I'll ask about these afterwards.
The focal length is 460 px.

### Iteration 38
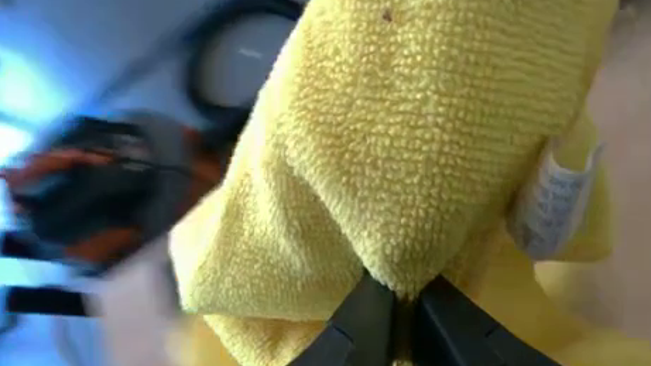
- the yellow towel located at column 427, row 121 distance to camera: 88 mm
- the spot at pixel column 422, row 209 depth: 88 mm

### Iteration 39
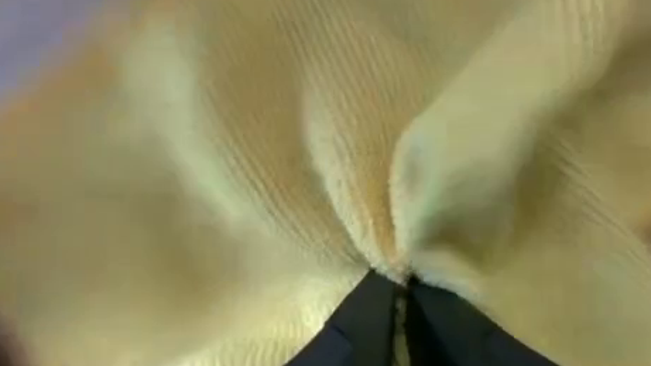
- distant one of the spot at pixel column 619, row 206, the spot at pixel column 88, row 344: The spot at pixel column 88, row 344
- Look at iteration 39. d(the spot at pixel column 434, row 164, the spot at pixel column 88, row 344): 110 mm
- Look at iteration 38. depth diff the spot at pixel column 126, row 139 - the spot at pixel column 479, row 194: 1047 mm
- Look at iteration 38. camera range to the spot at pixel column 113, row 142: 1114 mm
